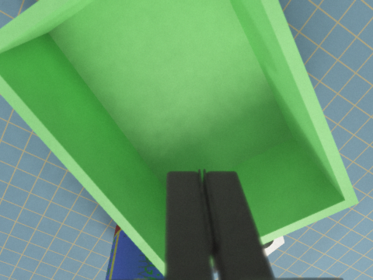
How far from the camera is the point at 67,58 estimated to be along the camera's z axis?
20.3 centimetres

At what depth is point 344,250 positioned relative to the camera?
0.999 feet

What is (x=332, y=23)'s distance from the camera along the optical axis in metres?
0.207

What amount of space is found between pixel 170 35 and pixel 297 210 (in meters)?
0.133

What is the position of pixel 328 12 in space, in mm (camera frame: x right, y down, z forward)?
(91, -82, 204)

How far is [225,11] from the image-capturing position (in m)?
0.196

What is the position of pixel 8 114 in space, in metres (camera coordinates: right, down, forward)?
(-0.129, -0.018, 0.221)

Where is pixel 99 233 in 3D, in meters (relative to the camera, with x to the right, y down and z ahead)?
(-0.078, 0.083, 0.276)

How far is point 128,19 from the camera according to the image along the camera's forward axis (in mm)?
194

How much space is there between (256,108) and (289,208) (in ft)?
0.251

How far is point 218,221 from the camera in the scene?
7.7 cm

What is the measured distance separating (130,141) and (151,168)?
2.9 cm

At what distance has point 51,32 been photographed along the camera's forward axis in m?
0.195

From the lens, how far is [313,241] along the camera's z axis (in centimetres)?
29.6

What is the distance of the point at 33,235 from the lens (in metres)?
0.273
